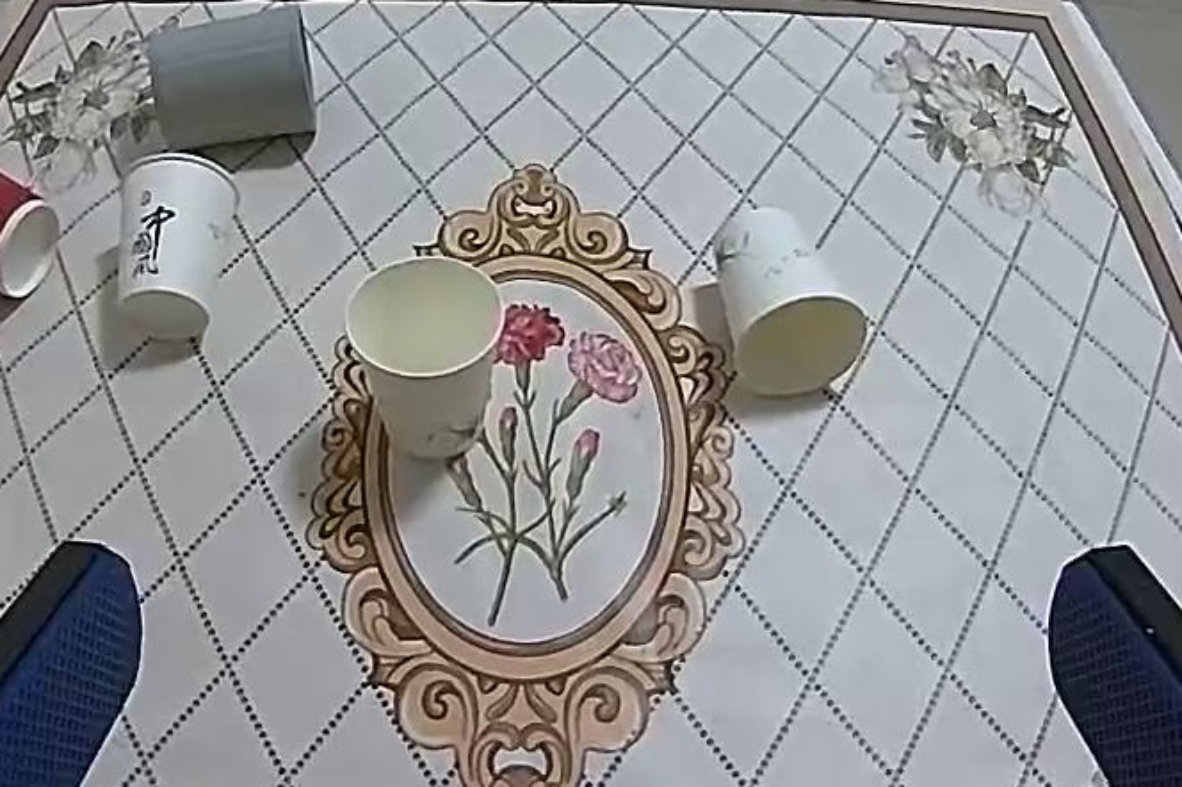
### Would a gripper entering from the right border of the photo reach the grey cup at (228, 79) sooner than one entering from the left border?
no

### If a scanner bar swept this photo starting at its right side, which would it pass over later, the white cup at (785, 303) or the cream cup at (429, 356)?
the cream cup

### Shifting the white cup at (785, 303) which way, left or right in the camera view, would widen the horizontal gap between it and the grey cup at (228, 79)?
right

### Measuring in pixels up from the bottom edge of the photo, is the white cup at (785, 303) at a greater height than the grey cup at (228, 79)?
no

